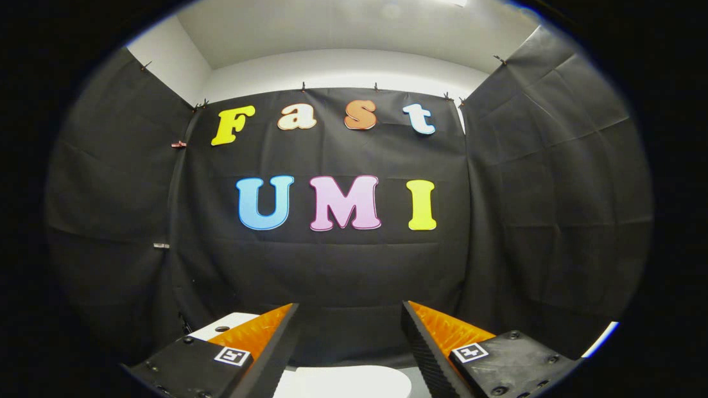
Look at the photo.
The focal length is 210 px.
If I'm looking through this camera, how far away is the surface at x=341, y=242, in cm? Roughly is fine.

98cm.

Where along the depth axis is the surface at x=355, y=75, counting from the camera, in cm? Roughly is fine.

153cm.

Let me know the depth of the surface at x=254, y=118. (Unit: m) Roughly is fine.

1.26m.

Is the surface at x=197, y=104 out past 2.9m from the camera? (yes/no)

No.

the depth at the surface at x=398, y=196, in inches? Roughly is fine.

43in.

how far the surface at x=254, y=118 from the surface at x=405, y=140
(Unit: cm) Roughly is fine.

104cm.

